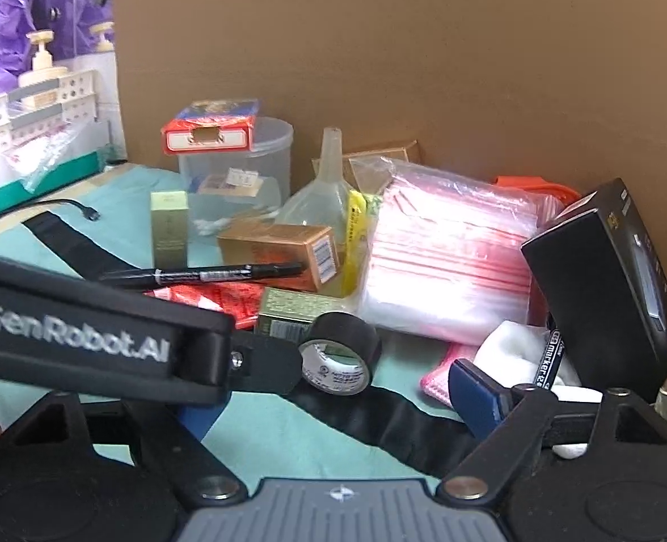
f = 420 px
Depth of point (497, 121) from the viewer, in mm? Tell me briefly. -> From where the picture was taken, point (497, 121) is about 259 millimeters away.
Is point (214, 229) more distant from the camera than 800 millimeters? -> no
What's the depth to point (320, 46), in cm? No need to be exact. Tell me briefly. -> Point (320, 46) has a depth from the camera of 30 centimeters.
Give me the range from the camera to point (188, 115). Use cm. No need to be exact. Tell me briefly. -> Measured from the camera, point (188, 115) is 29 centimeters away.
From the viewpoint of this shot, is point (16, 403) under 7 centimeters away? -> no
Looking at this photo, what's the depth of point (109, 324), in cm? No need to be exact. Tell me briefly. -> In this image, the depth of point (109, 324) is roughly 7 centimeters.
